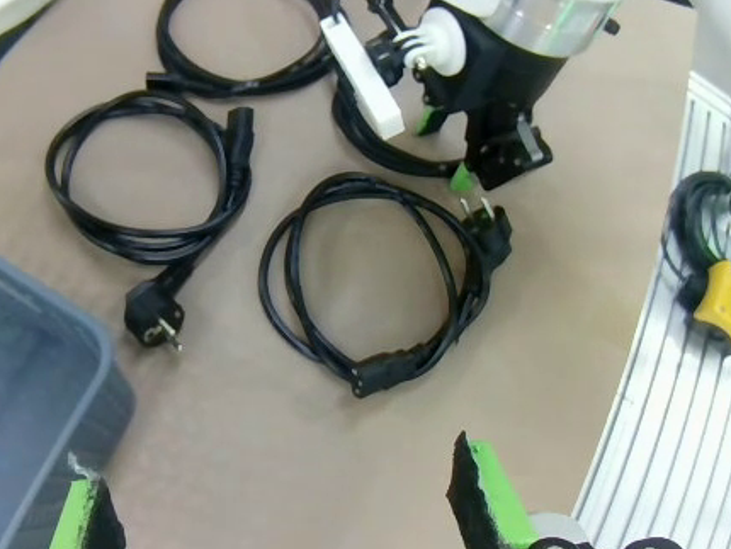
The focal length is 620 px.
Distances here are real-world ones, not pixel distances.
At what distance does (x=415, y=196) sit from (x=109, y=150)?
0.801ft

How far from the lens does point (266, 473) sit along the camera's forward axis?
0.392 m

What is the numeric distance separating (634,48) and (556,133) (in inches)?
7.17

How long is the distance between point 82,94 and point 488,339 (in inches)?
15.25

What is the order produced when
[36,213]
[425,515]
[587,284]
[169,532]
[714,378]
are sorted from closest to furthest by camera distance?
1. [169,532]
2. [425,515]
3. [36,213]
4. [587,284]
5. [714,378]

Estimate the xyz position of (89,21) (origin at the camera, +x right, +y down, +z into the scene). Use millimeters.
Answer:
(-249, -241, 502)

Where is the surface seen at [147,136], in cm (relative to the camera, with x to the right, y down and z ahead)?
(-17.3, -11.3, 46.7)

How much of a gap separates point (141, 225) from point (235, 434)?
17.1 centimetres

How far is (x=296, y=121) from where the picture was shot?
1.612 feet

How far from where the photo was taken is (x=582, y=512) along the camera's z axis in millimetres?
561

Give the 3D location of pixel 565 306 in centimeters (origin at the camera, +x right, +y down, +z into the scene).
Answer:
(15.9, 2.4, 47.2)

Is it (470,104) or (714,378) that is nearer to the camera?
(470,104)

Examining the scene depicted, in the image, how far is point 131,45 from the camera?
0.498 metres

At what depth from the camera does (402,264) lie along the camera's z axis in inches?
18.16

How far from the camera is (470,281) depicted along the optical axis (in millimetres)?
448

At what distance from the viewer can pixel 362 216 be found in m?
0.470

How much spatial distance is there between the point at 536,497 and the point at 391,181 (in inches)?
10.37

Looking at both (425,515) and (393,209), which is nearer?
(425,515)

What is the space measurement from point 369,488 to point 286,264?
167 millimetres

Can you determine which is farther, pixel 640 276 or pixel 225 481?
pixel 640 276

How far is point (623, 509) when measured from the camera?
0.570 meters

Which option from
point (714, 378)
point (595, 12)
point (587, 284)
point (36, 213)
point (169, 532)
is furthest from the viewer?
point (714, 378)

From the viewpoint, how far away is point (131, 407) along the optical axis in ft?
1.226
